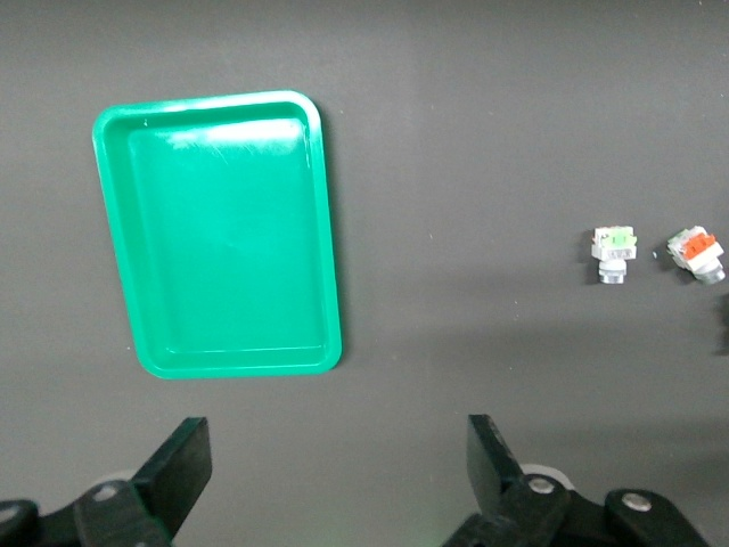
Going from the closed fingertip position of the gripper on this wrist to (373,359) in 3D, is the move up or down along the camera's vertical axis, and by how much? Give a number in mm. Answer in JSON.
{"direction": "down", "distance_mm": 42}

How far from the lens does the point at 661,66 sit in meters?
0.467

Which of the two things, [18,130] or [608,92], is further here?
[18,130]

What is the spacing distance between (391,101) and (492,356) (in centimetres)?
33.0

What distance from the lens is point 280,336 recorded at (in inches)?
22.44

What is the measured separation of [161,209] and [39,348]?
0.896 ft

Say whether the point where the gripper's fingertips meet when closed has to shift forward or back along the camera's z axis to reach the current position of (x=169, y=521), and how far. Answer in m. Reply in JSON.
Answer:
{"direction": "back", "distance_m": 0.043}

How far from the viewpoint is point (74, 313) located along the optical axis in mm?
584

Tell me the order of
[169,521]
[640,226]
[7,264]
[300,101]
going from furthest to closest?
[7,264] > [640,226] > [300,101] > [169,521]

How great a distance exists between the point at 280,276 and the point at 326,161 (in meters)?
0.151

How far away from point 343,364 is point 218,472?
25.3 centimetres

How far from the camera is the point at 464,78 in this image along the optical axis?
48.3 cm

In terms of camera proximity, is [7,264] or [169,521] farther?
[7,264]

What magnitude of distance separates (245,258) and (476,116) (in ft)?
1.050

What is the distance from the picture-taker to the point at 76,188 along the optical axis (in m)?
0.543

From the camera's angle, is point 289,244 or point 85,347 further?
point 85,347

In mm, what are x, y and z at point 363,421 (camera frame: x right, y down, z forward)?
(-5, 191, 592)

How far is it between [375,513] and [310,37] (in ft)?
2.043

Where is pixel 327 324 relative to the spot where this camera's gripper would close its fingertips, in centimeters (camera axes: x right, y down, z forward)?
(-3.9, -0.7, 37.1)

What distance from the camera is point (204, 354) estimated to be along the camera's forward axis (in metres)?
0.578

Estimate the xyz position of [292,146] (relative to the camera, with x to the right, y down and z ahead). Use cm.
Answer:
(-8.8, -15.3, 51.3)

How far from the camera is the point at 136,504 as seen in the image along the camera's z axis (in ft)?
0.330

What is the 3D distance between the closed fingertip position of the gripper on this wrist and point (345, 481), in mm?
505

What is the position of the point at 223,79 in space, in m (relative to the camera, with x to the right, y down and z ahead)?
(-0.165, -0.227, 0.501)

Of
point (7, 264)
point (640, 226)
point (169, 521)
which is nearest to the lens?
point (169, 521)

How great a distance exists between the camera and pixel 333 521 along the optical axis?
2.081 feet

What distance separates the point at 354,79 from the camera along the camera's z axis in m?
0.491
